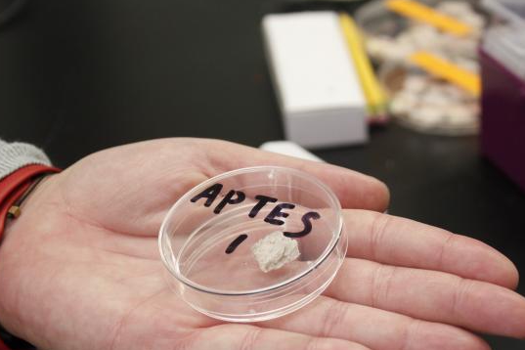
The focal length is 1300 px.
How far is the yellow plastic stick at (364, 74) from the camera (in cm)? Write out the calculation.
Endpoints: (347, 14), (381, 122)
Physical size: about 5.5 cm
Size in the image = sqrt((381 - 347)^2 + (122 - 14)^2) = 113 px
Distance = focal length * physical size / size in the image = 1300 * 5.5 / 113 = 63.3 cm
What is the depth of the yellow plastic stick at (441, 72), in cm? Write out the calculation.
Endpoints: (412, 53), (481, 88)
Physical size: about 3.7 cm
Size in the image = sqrt((481 - 412)^2 + (88 - 53)^2) = 77 px
Distance = focal length * physical size / size in the image = 1300 * 3.7 / 77 = 62.5 cm
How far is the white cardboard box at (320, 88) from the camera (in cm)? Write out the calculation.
Endpoints: (300, 12), (331, 146)
Physical size: about 6.5 cm
Size in the image = sqrt((331 - 300)^2 + (146 - 12)^2) = 138 px
Distance = focal length * physical size / size in the image = 1300 * 6.5 / 138 = 61.2 cm
